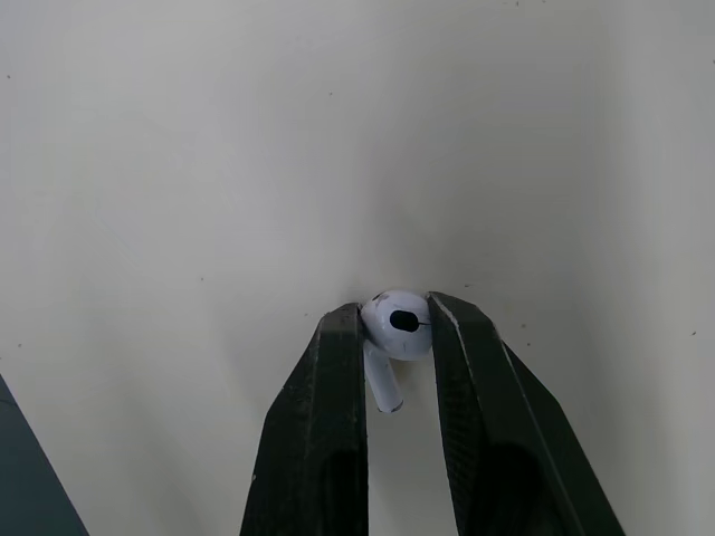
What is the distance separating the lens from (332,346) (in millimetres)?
75

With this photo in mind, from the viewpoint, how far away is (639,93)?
3.44 inches

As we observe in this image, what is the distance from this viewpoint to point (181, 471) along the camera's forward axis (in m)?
0.123

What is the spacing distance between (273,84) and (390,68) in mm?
25

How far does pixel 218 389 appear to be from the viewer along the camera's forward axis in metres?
0.115

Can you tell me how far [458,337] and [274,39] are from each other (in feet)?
0.231

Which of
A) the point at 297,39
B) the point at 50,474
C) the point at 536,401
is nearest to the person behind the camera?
the point at 536,401

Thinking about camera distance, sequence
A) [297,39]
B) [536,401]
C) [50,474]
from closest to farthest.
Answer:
[536,401]
[297,39]
[50,474]

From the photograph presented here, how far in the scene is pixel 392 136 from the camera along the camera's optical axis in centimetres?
9.3

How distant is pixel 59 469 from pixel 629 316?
0.158m

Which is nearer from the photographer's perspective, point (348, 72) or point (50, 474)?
point (348, 72)

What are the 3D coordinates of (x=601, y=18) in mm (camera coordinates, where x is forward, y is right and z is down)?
(84, 47, -49)

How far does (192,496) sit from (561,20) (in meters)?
0.150

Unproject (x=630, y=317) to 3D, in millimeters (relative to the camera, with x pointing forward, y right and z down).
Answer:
(98, 61, 11)

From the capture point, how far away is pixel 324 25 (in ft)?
0.285

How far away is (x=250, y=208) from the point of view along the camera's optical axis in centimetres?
10.0

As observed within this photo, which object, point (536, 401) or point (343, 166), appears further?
point (343, 166)

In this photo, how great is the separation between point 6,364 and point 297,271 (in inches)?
3.43

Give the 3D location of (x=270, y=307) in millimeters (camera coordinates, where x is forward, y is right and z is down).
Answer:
(107, -22, 9)

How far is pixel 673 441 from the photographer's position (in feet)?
0.346

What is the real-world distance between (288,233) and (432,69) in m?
0.047

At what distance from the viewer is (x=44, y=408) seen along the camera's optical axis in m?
0.121

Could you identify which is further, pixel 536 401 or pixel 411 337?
pixel 411 337
